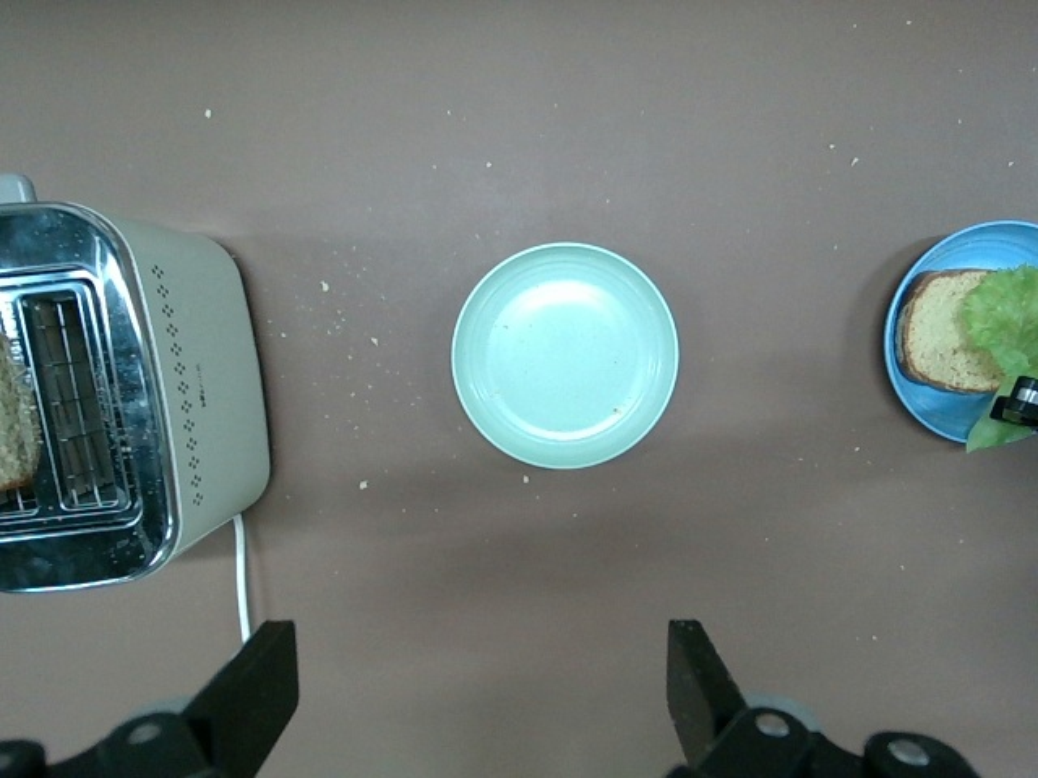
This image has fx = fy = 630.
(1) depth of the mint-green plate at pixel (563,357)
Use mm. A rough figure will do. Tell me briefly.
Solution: 567 millimeters or so.
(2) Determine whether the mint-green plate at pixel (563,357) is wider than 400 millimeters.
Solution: no
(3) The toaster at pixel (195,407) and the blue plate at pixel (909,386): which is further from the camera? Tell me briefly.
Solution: The blue plate is the more distant one.
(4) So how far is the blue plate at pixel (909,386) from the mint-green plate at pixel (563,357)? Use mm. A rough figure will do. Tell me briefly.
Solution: About 315 millimeters, straight-line.
